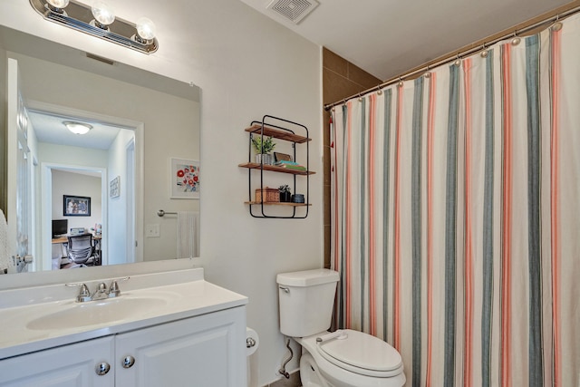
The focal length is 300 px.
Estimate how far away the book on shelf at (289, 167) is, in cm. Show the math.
Edge pixels: (277, 165), (306, 168)
Actual size ~ 17.6 cm
Size in the image = sqrt((306 - 277)**2 + (168 - 165)**2) = 29 px
Distance = focal length * actual size / size in the image = 300 * 17.6 / 29 = 182.1 cm
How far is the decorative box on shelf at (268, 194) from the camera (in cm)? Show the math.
Edge pixels: (254, 194), (279, 194)
Actual size ~ 14.2 cm
Size in the image = 279 - 254 = 25 px
Distance = focal length * actual size / size in the image = 300 * 14.2 / 25 = 170.4 cm
